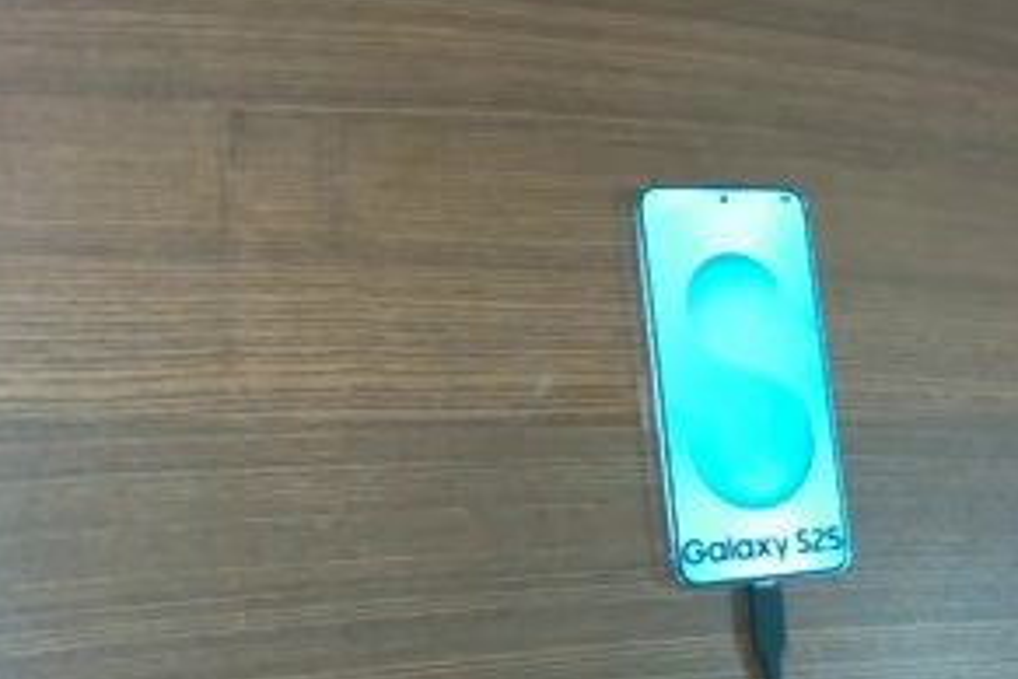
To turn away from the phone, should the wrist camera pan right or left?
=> Left
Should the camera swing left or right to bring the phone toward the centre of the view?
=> Right
